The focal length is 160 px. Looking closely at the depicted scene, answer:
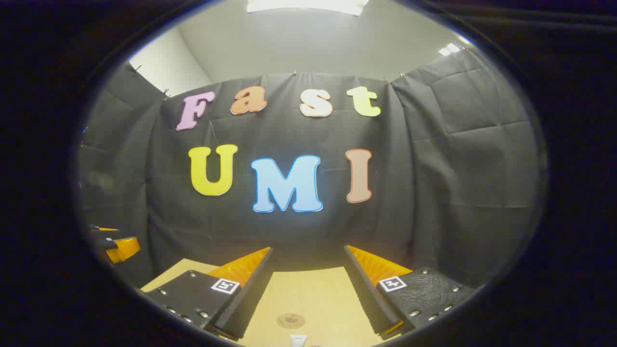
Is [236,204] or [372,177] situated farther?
[372,177]

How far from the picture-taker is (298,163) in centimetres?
77.4

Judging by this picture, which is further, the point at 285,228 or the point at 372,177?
the point at 372,177

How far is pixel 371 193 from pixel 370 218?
15.6cm

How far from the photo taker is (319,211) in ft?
2.475

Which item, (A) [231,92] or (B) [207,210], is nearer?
(B) [207,210]

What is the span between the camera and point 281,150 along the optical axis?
0.785 m

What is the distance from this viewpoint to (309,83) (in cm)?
87.6

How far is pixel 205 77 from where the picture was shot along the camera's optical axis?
89.0 centimetres

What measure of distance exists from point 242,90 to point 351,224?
1161 mm

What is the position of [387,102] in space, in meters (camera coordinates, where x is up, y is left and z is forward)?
(0.594, -0.551, 0.874)

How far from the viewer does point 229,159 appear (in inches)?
29.82

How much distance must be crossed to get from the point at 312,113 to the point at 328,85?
32.2 centimetres

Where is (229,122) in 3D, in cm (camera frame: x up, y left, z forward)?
(37.1, 47.8, 78.6)

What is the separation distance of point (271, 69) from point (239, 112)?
0.768 m

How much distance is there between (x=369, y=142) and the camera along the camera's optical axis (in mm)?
838

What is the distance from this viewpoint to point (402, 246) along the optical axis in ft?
2.454

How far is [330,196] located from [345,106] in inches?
24.90

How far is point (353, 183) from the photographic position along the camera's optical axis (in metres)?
0.789

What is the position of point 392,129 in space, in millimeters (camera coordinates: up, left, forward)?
(341, -519, 833)

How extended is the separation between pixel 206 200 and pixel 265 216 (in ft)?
1.182
